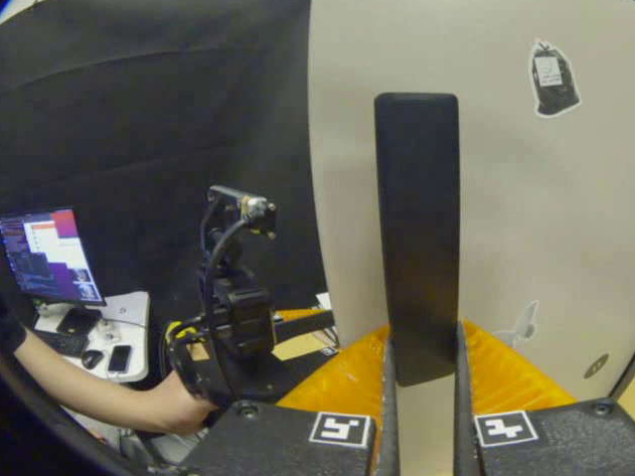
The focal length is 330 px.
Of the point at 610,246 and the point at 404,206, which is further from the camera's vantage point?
the point at 610,246

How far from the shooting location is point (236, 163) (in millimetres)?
773

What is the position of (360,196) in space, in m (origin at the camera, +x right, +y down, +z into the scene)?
(0.019, -0.020, 0.138)

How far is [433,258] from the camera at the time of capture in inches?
4.78

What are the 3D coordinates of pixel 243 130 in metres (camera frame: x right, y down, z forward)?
(-0.198, -0.286, 0.744)

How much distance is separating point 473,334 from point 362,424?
8.2 centimetres

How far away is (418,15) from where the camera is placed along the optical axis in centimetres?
11.4

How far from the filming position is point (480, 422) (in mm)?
68

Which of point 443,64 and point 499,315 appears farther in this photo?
point 499,315

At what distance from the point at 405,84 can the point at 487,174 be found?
66 mm

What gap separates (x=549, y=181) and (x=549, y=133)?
0.032 m

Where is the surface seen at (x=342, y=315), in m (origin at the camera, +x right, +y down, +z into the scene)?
(0.010, 0.043, 0.154)

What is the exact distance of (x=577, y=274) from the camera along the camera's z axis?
6.29 inches

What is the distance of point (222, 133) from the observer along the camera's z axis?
0.744m

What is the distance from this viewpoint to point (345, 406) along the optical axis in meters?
0.098

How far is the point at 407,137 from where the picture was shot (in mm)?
106

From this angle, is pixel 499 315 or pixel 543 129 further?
pixel 499 315

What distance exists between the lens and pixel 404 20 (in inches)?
4.53

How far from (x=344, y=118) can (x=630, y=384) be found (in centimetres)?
71.3

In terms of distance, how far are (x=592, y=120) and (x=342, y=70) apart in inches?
6.03

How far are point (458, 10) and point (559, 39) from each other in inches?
2.66
